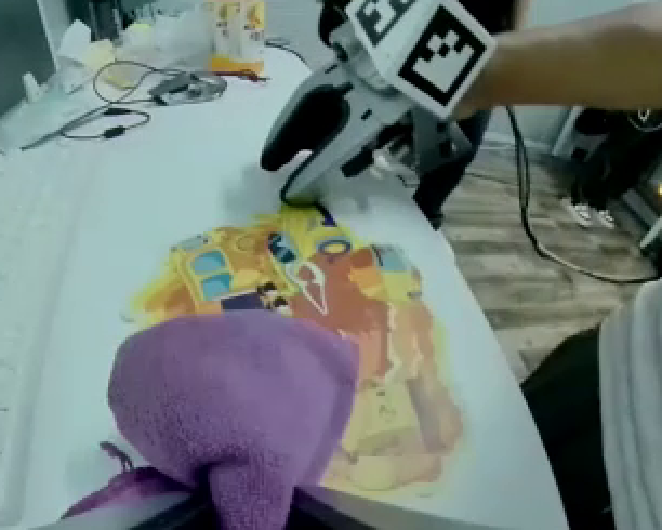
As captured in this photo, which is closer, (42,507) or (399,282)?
(42,507)

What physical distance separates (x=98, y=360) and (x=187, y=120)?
1.194 feet

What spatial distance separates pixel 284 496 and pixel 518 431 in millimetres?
175

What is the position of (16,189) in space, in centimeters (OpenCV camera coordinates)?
(-28.5, -8.9, 22.0)

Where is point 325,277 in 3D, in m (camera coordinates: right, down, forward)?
(-0.004, 0.009, 0.238)

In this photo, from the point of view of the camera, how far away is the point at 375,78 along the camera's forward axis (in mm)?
235

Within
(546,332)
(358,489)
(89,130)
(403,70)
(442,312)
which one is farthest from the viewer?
(546,332)

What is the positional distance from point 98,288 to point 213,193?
0.459ft

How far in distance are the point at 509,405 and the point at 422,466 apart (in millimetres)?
77

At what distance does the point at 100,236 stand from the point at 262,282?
148 mm

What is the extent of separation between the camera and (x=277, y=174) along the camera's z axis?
0.331m

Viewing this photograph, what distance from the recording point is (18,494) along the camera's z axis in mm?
87

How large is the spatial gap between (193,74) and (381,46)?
1.201 feet

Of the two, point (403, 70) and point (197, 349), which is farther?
point (403, 70)

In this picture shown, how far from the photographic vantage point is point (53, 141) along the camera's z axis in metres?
0.344

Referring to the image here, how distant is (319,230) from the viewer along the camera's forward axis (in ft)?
0.897

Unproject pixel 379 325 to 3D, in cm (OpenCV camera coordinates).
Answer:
(3.3, 3.9, 21.8)

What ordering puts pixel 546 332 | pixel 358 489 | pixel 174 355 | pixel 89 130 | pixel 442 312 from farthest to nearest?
pixel 546 332
pixel 89 130
pixel 442 312
pixel 358 489
pixel 174 355

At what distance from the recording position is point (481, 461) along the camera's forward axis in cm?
16.6

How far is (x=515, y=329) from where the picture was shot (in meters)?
1.313

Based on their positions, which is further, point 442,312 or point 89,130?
point 89,130

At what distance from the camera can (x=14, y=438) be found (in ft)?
0.321

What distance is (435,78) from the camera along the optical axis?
21.6cm
